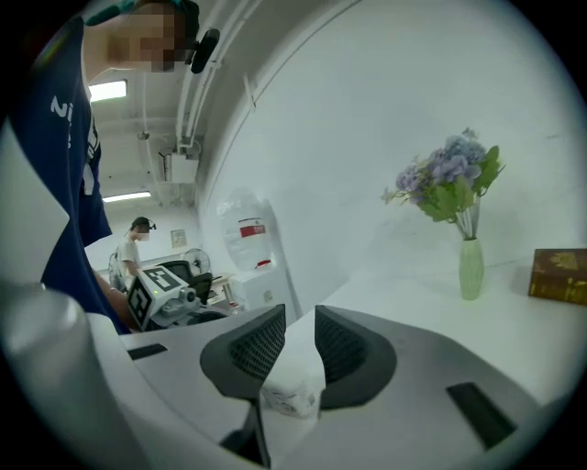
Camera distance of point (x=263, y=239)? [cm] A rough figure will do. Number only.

85

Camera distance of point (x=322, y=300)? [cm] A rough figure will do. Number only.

69

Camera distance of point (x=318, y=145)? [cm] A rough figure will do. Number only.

57

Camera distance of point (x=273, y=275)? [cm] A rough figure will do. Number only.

81

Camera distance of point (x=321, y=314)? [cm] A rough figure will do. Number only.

9

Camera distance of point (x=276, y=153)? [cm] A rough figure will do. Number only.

79

